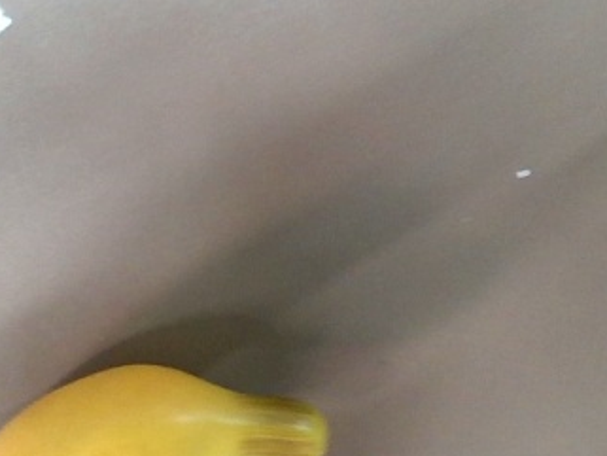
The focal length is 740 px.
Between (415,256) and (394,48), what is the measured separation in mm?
58

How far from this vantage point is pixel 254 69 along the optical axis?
190 millimetres

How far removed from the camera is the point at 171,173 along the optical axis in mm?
194

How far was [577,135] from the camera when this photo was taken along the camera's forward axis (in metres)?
0.212

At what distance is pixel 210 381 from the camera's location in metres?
0.213

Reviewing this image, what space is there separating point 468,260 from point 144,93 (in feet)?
0.335

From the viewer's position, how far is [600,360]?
0.234m

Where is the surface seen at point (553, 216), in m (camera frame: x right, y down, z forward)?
(0.070, -0.003, 0.217)

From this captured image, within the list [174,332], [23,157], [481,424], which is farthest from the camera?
[481,424]

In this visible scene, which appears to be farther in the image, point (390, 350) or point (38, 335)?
point (390, 350)

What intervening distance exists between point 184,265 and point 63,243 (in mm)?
34

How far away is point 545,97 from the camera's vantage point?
0.207 metres

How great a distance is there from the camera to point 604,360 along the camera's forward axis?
0.769 ft

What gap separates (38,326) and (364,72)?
4.43 inches

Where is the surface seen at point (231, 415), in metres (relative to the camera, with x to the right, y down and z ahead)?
(-0.019, 0.049, 0.190)

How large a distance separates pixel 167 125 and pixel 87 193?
28mm

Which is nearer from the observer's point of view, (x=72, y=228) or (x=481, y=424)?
(x=72, y=228)

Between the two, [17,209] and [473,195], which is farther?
[473,195]

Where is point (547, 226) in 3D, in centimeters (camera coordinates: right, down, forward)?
(6.9, 0.0, 21.8)

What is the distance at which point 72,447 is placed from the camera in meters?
0.177

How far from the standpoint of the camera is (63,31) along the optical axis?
0.586 feet

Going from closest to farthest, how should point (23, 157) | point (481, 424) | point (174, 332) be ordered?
point (23, 157) < point (174, 332) < point (481, 424)

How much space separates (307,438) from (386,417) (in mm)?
39
